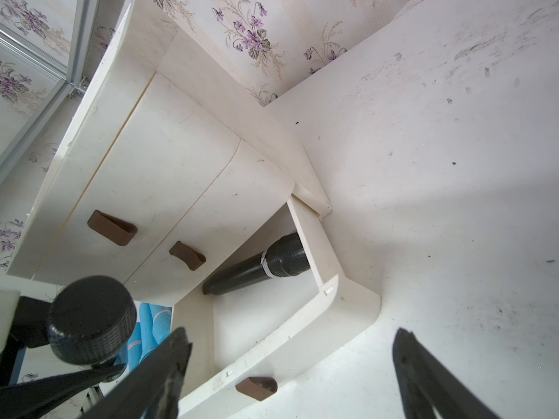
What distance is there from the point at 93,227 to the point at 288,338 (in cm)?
19.9

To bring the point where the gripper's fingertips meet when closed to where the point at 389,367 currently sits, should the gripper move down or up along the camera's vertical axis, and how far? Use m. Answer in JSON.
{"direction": "down", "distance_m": 0.075}

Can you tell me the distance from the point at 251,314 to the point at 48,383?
0.198 meters

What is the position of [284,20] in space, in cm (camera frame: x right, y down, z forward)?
(1.2, -35.9, 47.6)

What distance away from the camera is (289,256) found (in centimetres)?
25.9

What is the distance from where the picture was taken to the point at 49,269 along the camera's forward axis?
0.248 meters

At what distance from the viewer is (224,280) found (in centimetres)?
34.5

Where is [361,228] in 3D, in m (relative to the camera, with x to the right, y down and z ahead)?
(0.095, 0.020, 0.268)

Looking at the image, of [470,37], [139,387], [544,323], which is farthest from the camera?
[470,37]

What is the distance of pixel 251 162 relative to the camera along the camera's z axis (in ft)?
0.739

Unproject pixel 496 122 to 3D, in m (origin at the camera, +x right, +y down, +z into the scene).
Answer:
(0.204, -0.077, 0.213)

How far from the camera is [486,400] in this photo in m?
0.151

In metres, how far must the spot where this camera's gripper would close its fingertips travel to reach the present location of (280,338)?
0.110

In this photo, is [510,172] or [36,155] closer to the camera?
[510,172]

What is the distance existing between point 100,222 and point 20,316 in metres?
0.084

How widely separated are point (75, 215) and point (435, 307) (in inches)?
12.52

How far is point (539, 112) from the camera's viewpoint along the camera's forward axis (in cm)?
19.2

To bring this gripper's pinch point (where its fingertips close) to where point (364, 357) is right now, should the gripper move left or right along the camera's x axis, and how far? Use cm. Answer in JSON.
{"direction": "right", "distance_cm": 7.4}

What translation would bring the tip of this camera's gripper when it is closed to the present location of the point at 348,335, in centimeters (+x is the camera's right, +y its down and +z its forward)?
(6.1, 6.0, 12.3)

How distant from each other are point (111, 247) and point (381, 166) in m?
0.309

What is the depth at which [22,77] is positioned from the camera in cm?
65.1

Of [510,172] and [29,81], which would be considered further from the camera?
[29,81]

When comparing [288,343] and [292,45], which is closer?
[288,343]

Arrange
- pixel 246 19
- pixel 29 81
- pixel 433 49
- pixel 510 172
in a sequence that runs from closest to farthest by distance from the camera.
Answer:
1. pixel 510 172
2. pixel 433 49
3. pixel 246 19
4. pixel 29 81

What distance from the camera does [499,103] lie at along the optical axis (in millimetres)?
218

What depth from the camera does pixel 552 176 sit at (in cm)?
17.1

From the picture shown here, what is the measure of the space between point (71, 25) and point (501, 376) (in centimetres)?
94.2
